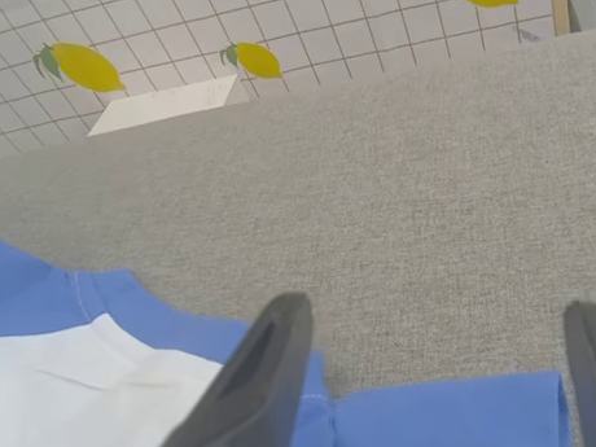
How far away from the viewer does point (244, 219) sit, in centimeters? Digits only. Answer: 30.4
From this vantage point, how far off is point (60, 334), in centimeters? Digits only. Answer: 27.7
In this picture, how far from the camera is point (594, 372), in centimeters? Digits only. Answer: 8.4
the depth at point (382, 257), in centimeters? Digits only. Answer: 24.8
What's the z-distance of point (376, 372) from the camera, in centimeters? Digits only. Answer: 20.9
How much distance separates the camera from point (71, 64), in centimeters? Digits only. Answer: 98.2
What's the camera depth reading for point (33, 77), in centimeters? Digits only. Answer: 101.4
